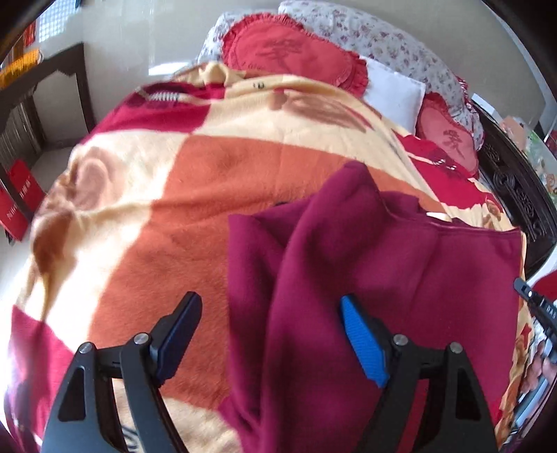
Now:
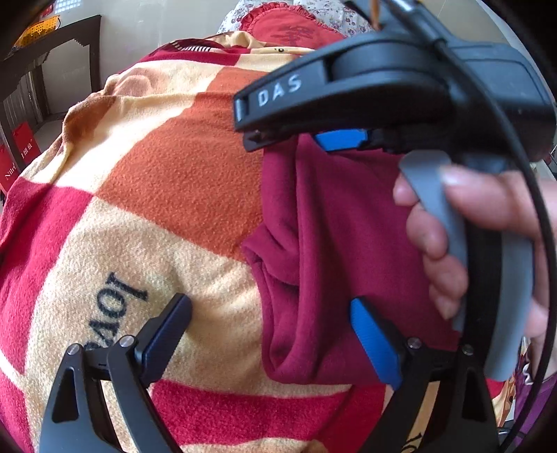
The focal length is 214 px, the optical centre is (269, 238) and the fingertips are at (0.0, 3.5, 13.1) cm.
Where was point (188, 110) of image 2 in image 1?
[146, 227]
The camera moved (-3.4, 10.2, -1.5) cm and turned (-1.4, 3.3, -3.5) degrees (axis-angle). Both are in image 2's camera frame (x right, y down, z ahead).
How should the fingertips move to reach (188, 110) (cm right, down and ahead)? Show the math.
In image 1: (146, 227)
Lens distortion: too large to triangulate
Depth by eye ≈ 16.1 cm
Right of the camera ≈ -7.5 cm
Down from the camera ≈ -11.7 cm
From the fingertips = (right, down, depth) - fingertips = (-7.5, -11.7, 16.1) - (0.0, 3.5, 13.1) = (-7.5, -15.2, 3.0) cm
Is that point where the fingertips would close? no
